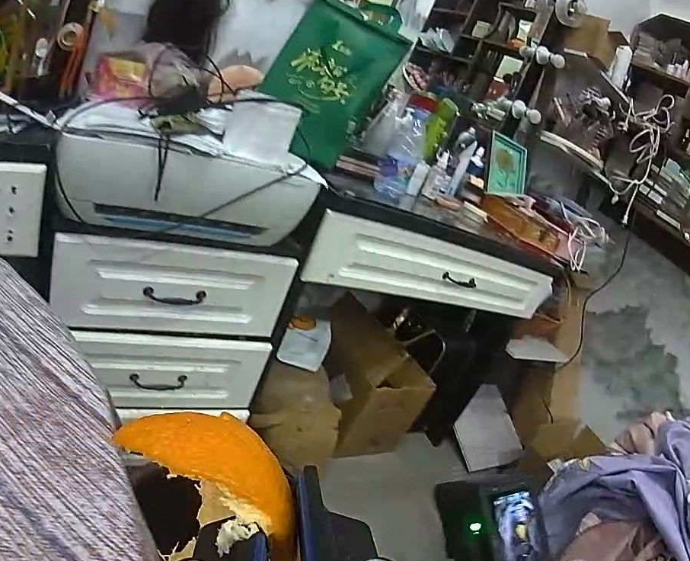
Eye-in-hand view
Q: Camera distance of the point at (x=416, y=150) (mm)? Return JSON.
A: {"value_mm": 949}
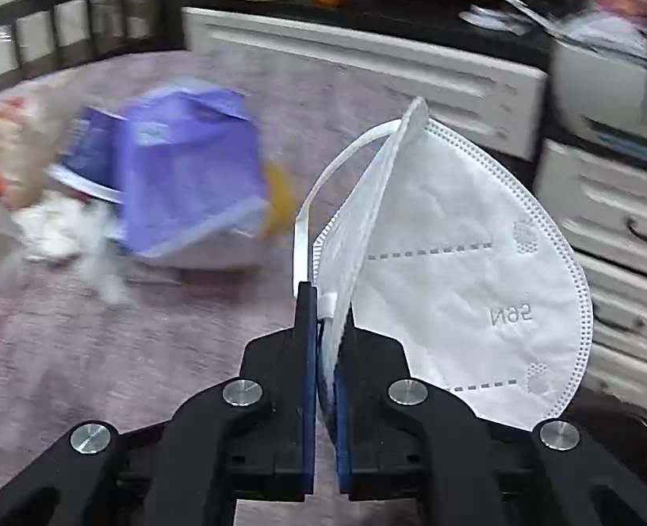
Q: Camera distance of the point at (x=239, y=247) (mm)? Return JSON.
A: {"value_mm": 290}
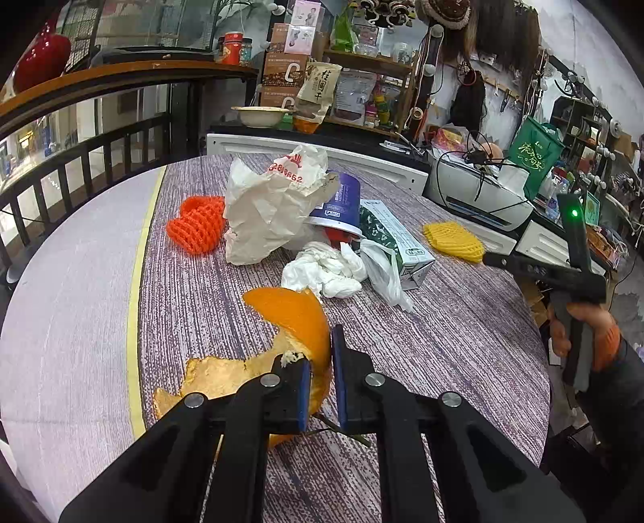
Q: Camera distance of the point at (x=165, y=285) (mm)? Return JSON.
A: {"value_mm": 208}
